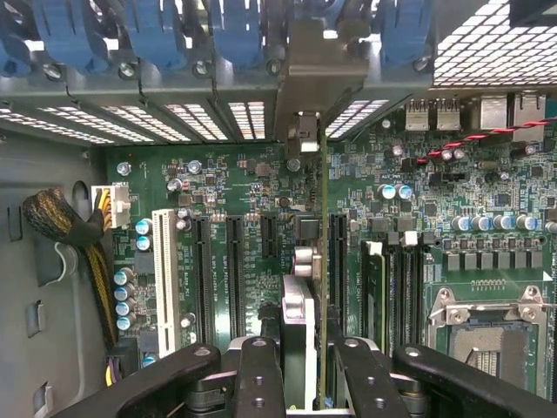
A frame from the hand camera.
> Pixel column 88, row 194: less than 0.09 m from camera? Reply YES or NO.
NO
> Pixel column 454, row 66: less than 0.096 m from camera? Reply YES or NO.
NO
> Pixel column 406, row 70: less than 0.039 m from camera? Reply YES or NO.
NO
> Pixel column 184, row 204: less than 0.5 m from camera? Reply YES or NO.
YES
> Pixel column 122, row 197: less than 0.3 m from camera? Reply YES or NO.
YES
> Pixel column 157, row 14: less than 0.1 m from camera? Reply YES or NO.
YES
